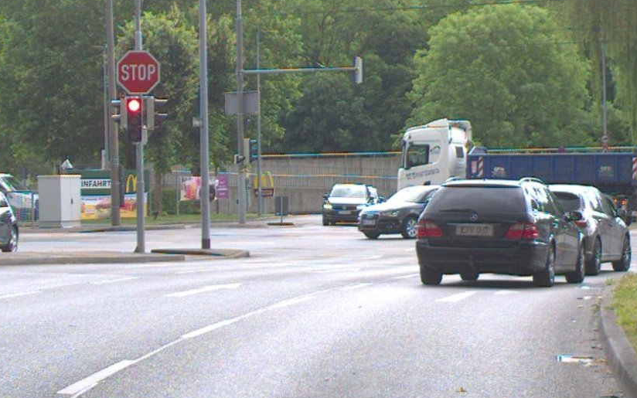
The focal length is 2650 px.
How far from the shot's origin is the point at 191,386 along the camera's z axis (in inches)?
690

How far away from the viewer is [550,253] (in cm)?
3549

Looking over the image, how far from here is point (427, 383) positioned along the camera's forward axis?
59.4 feet

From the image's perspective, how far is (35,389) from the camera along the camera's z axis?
17078 mm

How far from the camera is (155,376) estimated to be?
18.0 metres

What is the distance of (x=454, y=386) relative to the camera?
59.1ft

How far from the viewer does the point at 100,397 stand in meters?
16.6

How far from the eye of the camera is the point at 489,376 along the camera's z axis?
18.7 meters

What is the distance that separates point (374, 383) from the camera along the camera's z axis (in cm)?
1808
